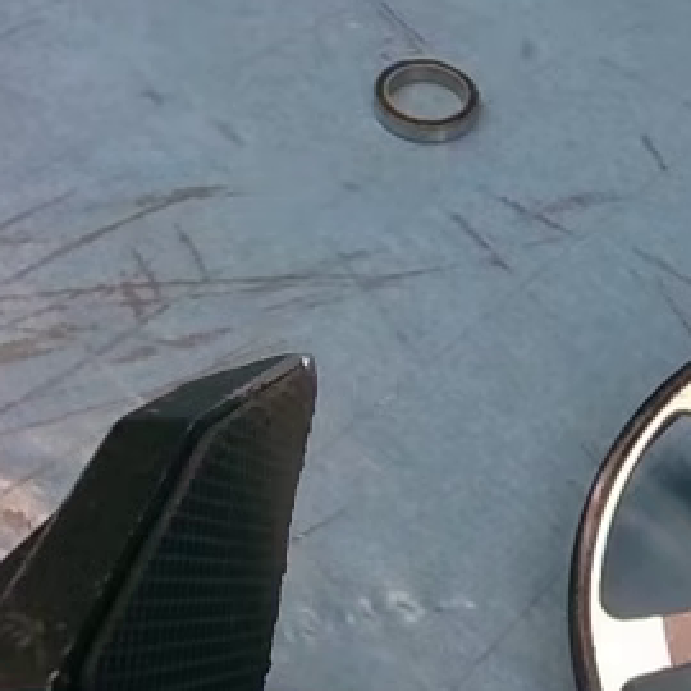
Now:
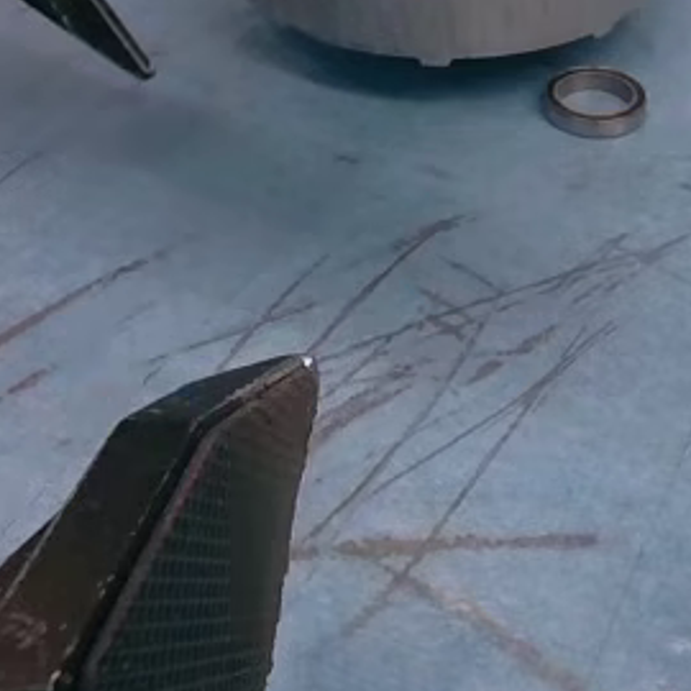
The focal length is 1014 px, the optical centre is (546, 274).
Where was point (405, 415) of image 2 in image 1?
[41, 376]
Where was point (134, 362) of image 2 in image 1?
out of view
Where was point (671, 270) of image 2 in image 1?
[384, 303]
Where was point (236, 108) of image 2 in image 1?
[81, 14]
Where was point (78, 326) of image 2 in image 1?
out of view
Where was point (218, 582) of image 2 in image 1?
on the gripper
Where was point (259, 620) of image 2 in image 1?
on the gripper
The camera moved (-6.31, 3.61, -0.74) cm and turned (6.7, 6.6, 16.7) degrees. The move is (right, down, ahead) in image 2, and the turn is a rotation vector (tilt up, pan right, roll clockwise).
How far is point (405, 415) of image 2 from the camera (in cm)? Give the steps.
In image 1: (41, 376)
Lens distortion: small
Without the rotation = (41, 376) rotated by (-6.7, -6.6, -16.7) degrees = (-55, 681)
Parallax in x = -55 - 405 = -460 px
Pixels from centre = -55 - 546 = -601 px
Depth = (focal length * move right - pixels from centre * move ahead) / parallax = (1014 * (-6.31) - (-601) * (-0.74)) / (-460) = (-6398.34 - 444.74) / (-460) = -6843.08 / (-460) = 14.9 cm
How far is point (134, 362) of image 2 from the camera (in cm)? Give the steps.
In image 1: out of view, so can't triangulate
Depth ≈ 15.0 cm
